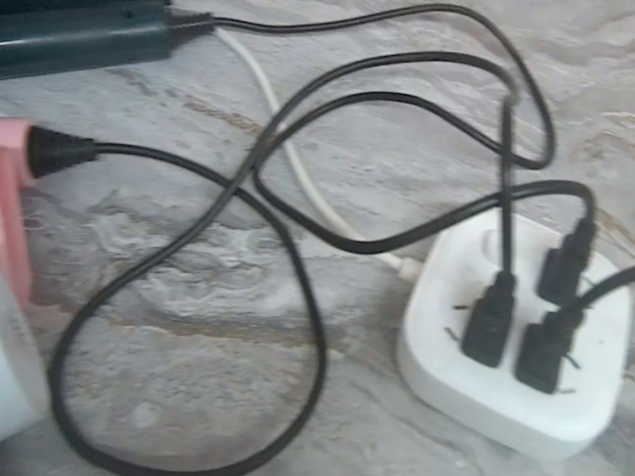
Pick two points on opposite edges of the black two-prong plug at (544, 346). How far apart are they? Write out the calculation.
Physical size ≈ 3.2 cm
Opposite edges: (530, 387), (559, 309)
Size in the image = √((559 − 530)² + (387 − 309)²) = 83 px
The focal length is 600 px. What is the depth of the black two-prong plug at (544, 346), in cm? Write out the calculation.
Distance from the camera = focal length × physical size ÷ size in the image = 600 × 3.2 ÷ 83 = 23.1 cm
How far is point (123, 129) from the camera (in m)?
0.327
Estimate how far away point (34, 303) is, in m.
0.264
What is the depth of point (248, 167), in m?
0.303
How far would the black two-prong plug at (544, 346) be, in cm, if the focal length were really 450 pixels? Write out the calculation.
Distance from the camera = focal length × physical size ÷ size in the image = 450 × 3.2 ÷ 83 = 17.3 cm
